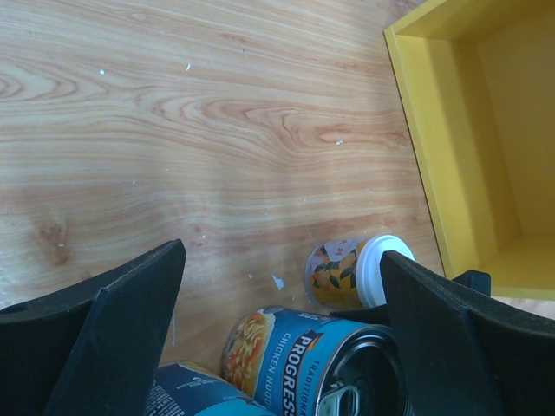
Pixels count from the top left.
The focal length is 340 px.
Holding the can at <303, 363> in place, would the gripper need a rightward shift to come in line with it?
Options: No | Yes
Yes
Hey, if someone wanted to slide the white plastic lid at <368, 276> so it lines up with the gripper, would they push it right or left in the photo?
Options: left | right
left
With respect to the white plastic lid at <368, 276>, does the can at <303, 363> appear down or up in the frame?
Options: up | down
down
